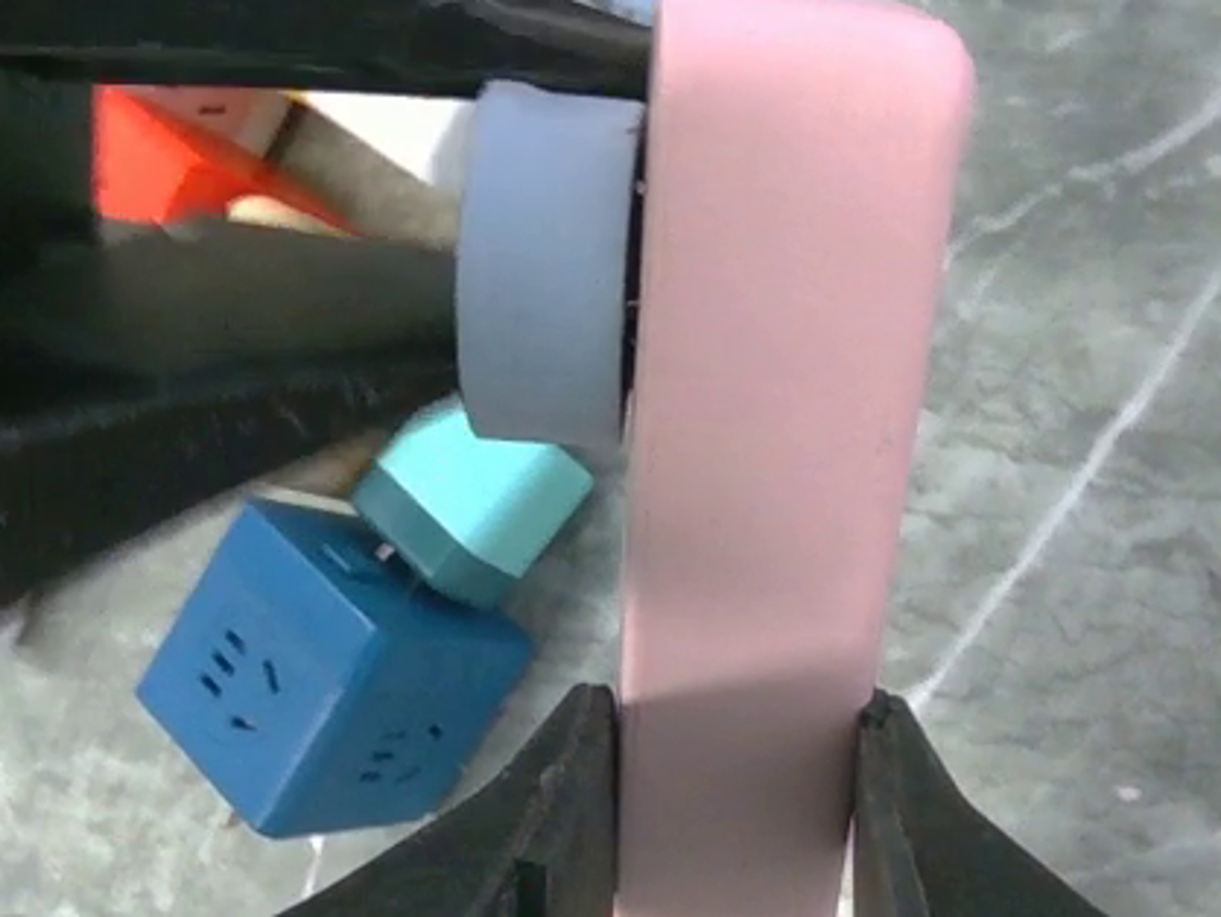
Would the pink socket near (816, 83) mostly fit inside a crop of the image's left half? No.
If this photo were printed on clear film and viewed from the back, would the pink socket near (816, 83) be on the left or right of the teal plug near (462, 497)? Left.
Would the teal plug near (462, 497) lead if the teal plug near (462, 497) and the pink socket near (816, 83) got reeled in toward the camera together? No.
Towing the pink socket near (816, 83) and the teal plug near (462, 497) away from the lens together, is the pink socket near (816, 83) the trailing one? Yes.
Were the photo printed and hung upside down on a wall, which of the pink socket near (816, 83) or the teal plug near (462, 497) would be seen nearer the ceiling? The teal plug.
